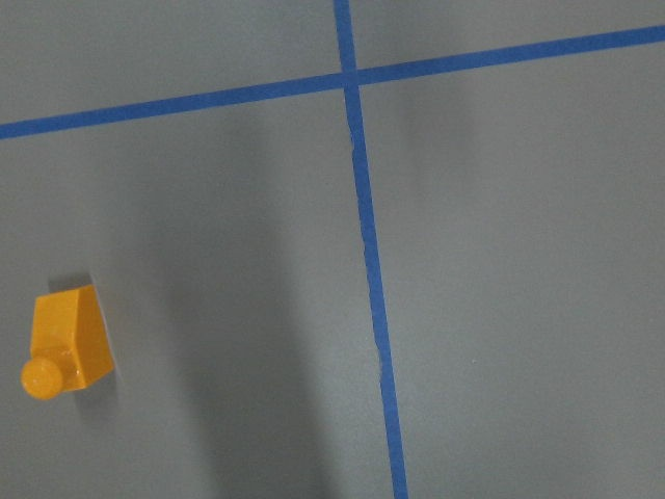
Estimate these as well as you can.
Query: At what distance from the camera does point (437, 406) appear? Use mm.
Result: about 341 mm
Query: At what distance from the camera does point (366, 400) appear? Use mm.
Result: about 343 mm
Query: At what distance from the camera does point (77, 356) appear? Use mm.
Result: about 309 mm
